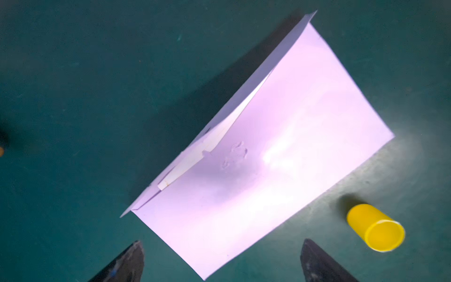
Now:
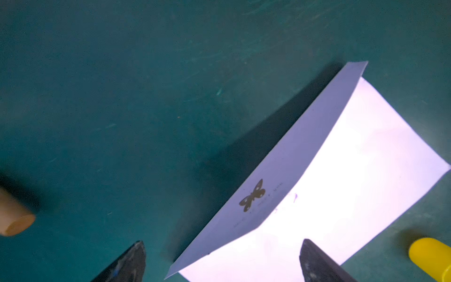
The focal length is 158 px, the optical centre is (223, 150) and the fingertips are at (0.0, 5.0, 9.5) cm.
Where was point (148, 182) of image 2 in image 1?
[110, 126]
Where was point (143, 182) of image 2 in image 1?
[105, 125]
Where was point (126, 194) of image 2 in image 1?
[90, 136]
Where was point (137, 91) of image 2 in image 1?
[99, 29]
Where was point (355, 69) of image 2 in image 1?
[308, 21]
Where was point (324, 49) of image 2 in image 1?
[285, 1]
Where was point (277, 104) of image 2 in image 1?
[235, 55]
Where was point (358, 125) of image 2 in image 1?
[309, 84]
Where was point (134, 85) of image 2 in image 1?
[96, 22]
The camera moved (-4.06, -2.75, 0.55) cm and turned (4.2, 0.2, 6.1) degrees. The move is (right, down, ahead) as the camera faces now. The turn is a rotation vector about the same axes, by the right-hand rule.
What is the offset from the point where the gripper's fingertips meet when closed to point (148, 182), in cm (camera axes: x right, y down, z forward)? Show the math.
Same point in image 1: (110, 126)
Lens distortion: small
With the camera's turn undone = (110, 126) rotated by (-4.2, -0.2, -6.1) degrees = (109, 150)
Disparity in x = 109 - 148 = -39 px
Pixels from centre = 109 - 223 = -114 px
Depth = (focal length * move right - pixels from centre * move ahead) / disparity = (158 * (-4.06) - (-114) * 0.55) / (-39) = (-641.48 - (-62.7)) / (-39) = -578.78 / (-39) = 14.8 cm
Right of the camera = (x - centre x) * depth / focal length = (148 - 223) * 14.8 / 158 = -7.0 cm
Down from the camera = (y - centre y) * depth / focal length = (182 - 150) * 14.8 / 158 = 3.0 cm
From the fingertips = (right, down, depth) - fingertips = (-7.0, 3.0, 14.8) - (0.0, 5.0, 9.5) = (-7.0, -2.0, 5.3) cm
Would closing now pinch that exact spot? no
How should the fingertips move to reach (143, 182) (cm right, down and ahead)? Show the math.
Same point in image 1: (105, 125)
Lens distortion: small
With the camera's turn undone = (105, 125) rotated by (-4.2, -0.2, -6.1) degrees = (103, 149)
Disparity in x = 103 - 143 = -40 px
Pixels from centre = 103 - 223 = -120 px
Depth = (focal length * move right - pixels from centre * move ahead) / disparity = (158 * (-4.06) - (-120) * 0.55) / (-40) = (-641.48 - (-66)) / (-40) = -575.48 / (-40) = 14.4 cm
Right of the camera ≈ -7.2 cm
Down from the camera ≈ 2.7 cm
From the fingertips = (right, down, depth) - fingertips = (-7.2, 2.7, 14.4) - (0.0, 5.0, 9.5) = (-7.2, -2.3, 4.9) cm
Would closing now pinch that exact spot? no
